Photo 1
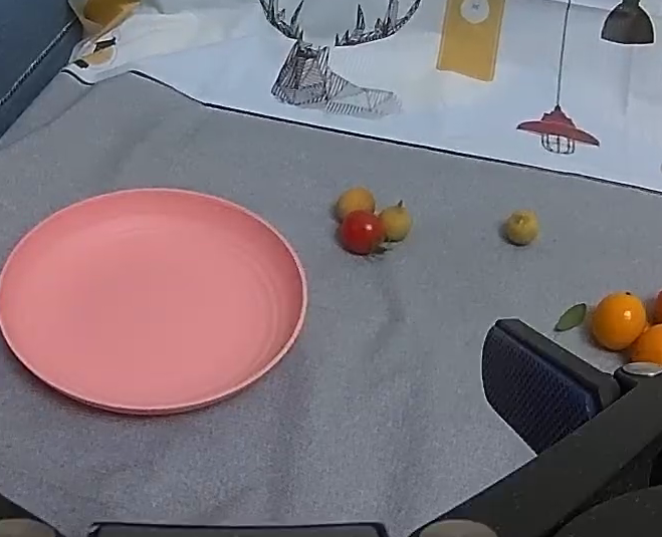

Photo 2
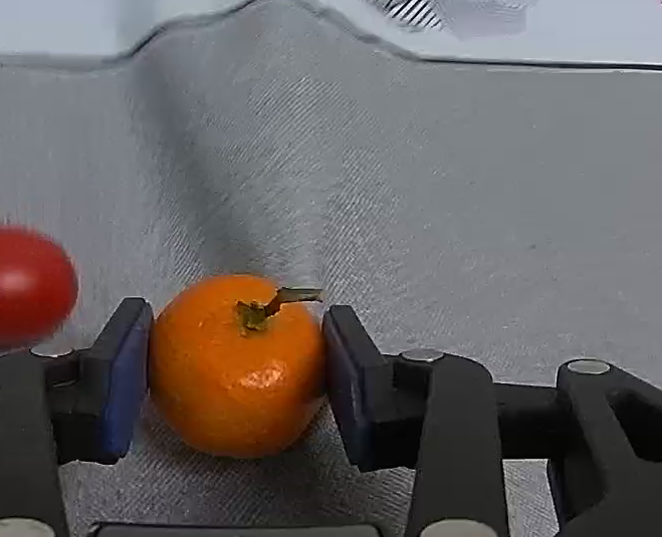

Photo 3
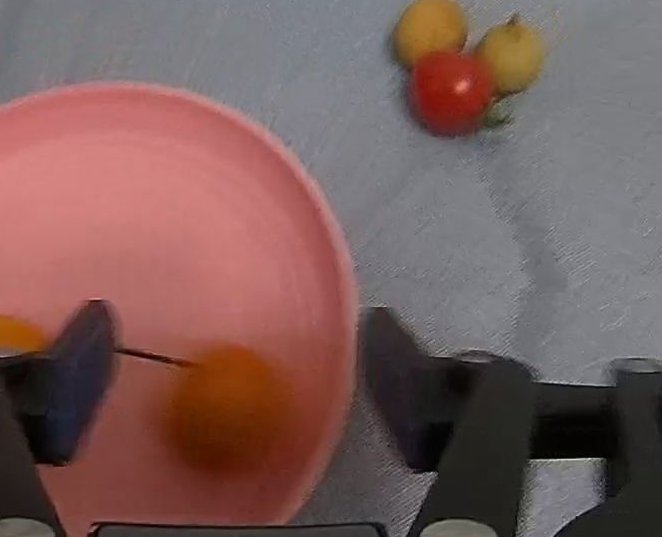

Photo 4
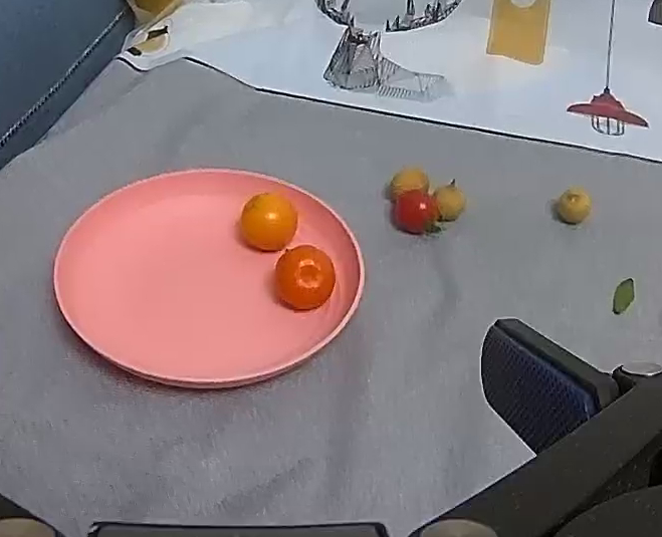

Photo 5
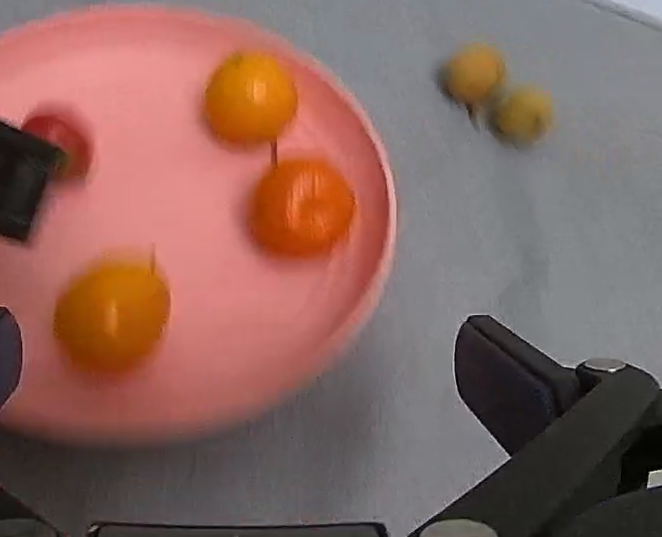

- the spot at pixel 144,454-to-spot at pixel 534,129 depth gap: 9.8 centimeters
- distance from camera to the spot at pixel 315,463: 24.4 centimeters
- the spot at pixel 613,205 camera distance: 32.6 centimeters
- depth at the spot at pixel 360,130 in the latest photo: 29.6 centimeters
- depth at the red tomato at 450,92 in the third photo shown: 26.4 centimeters
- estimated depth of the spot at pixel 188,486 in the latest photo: 23.3 centimeters
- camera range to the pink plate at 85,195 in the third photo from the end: 27.2 centimeters
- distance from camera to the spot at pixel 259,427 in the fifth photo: 24.8 centimeters
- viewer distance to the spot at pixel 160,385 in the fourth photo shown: 43.4 centimeters
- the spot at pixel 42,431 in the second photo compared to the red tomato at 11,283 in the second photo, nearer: the spot at pixel 42,431 in the second photo
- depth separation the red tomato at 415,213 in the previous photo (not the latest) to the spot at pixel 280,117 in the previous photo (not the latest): 10.6 centimeters
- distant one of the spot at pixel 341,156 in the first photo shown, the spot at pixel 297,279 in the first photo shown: the spot at pixel 341,156 in the first photo shown
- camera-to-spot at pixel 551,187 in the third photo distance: 25.7 centimeters
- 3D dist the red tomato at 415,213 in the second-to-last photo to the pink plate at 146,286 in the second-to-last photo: 20.0 centimeters
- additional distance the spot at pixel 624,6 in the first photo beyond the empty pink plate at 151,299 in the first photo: 22.5 centimeters
